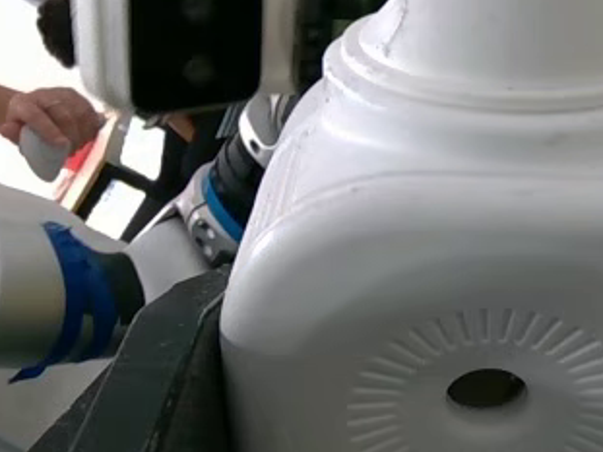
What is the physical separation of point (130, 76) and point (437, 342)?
0.15 m

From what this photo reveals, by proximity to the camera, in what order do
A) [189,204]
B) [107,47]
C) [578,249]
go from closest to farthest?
1. [578,249]
2. [107,47]
3. [189,204]

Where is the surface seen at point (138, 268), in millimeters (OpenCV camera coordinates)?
(-76, 20, 377)

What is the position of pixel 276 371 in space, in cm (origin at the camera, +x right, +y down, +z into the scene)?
(-0.2, 1.4, 7.6)

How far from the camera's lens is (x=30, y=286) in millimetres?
336

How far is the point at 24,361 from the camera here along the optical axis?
0.34 meters

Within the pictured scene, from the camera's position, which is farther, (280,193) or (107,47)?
(107,47)

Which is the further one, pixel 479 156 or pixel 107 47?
pixel 107 47

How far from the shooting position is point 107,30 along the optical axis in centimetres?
20.6

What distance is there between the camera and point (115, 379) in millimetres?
73

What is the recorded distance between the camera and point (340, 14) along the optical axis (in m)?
0.22

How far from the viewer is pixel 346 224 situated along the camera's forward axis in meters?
0.07

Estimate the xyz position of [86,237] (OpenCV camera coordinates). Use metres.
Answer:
(-0.104, 0.005, 0.392)

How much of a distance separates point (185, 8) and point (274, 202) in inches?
5.64

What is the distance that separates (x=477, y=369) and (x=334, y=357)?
1.5cm

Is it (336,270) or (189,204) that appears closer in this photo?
(336,270)

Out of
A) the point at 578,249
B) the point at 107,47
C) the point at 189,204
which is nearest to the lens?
the point at 578,249

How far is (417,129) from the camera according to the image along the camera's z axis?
0.07 meters

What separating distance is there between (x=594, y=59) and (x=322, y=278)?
1.29 inches

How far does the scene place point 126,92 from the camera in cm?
20.6

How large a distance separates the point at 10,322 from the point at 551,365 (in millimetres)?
296

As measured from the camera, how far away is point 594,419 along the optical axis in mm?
76

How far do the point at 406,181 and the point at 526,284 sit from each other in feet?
0.05
